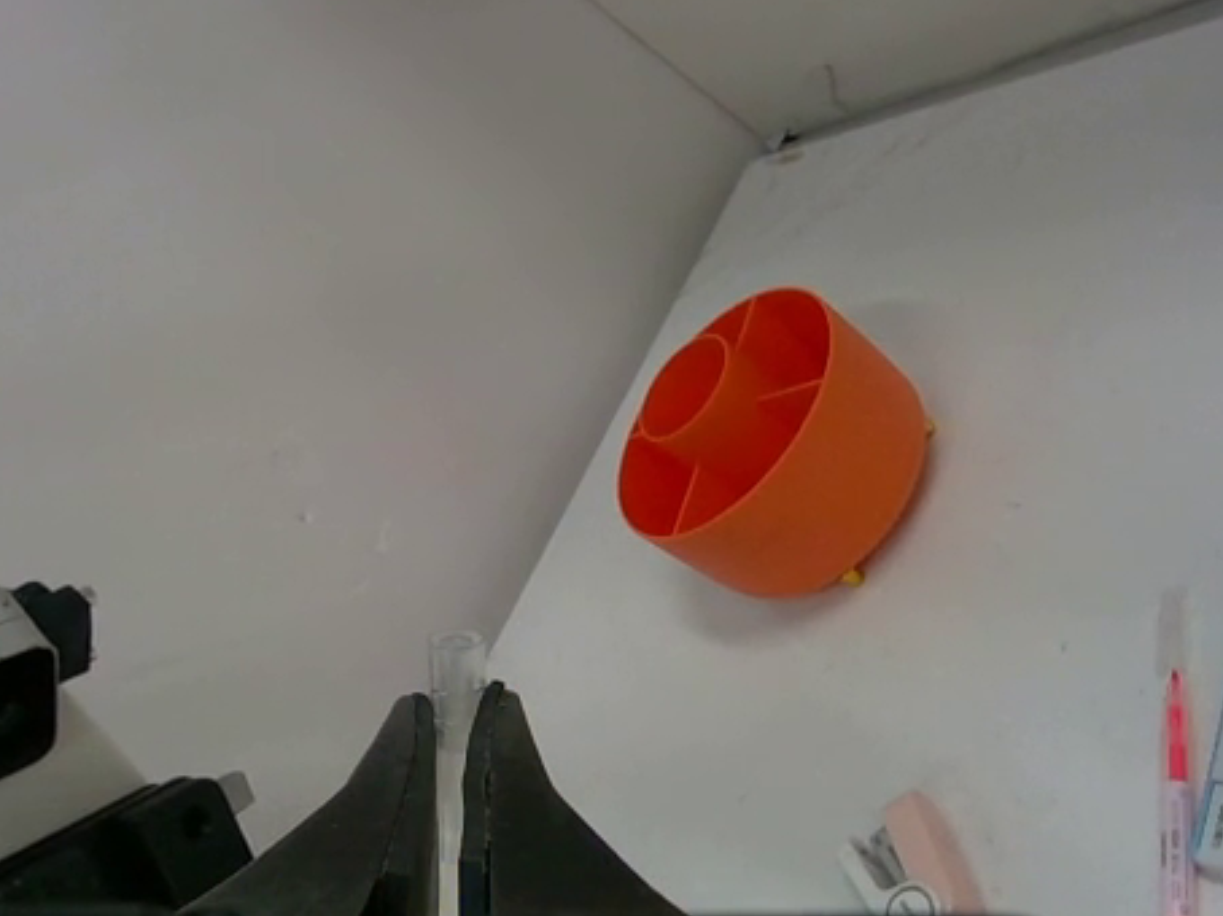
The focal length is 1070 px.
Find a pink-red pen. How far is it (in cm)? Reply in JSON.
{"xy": [1178, 774], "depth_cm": 37.0}
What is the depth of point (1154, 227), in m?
0.490
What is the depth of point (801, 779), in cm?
51.2
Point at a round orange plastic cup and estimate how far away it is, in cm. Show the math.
Location: (777, 448)
Opposite edges: (689, 565), (861, 337)
Span in pixels = √((861 - 689)² + (565 - 337)²) = 286 px
Real span ≈ 13.7 cm
Depth = focal length · real span / span in pixels = 1070 · 13.7 / 286 = 51.3 cm
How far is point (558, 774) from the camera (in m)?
0.681
